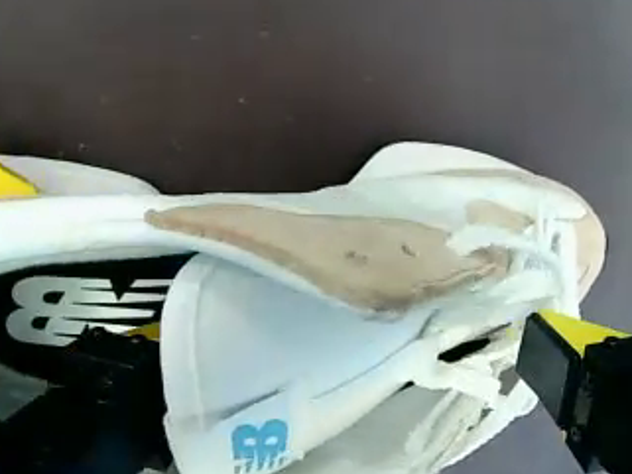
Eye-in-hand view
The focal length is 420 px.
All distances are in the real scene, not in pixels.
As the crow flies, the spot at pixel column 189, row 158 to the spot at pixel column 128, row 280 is 60 mm.
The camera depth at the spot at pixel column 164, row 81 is 144 mm.
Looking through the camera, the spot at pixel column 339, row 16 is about 161 mm away.
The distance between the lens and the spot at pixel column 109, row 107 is 139 mm.
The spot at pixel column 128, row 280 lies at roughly 113 mm from the camera.
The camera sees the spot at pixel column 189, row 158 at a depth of 155 mm.
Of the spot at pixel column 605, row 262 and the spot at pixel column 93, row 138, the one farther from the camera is the spot at pixel column 605, row 262.
